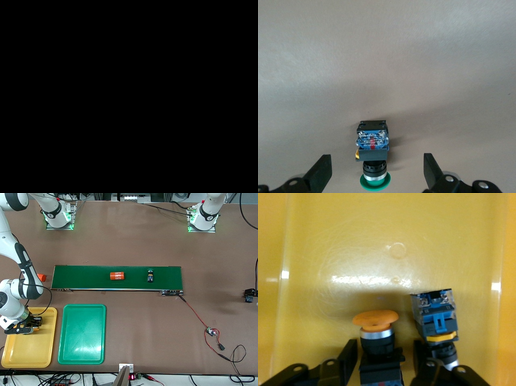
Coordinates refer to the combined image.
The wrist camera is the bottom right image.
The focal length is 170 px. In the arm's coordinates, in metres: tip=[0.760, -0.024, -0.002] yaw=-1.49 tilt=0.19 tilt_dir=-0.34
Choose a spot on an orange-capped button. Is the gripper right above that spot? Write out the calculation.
Orange-capped button: pixel (375, 333)
Going straight down, the gripper lands at: (386, 349)
Error right in the image: about -0.008 m
Error up in the image: about 0.022 m
Image right, in the arm's axes = (cos(yaw), sin(yaw)) = (cos(-1.49), sin(-1.49)) = (0.081, -0.997)
Image up, in the arm's axes = (-sin(yaw), cos(yaw)) = (0.997, 0.081)
Move = error right * image right + error up * image up = -0.008 * (0.081, -0.997) + 0.022 * (0.997, 0.081) = (0.021, 0.010) m
New position = tip + move = (0.760, -0.024) + (0.021, 0.010) = (0.781, -0.014) m
Length of the move = sqrt(0.021^2 + 0.010^2) = 0.023 m
Lined up (within 0.02 m)? 0.023 >= 0.02, so no
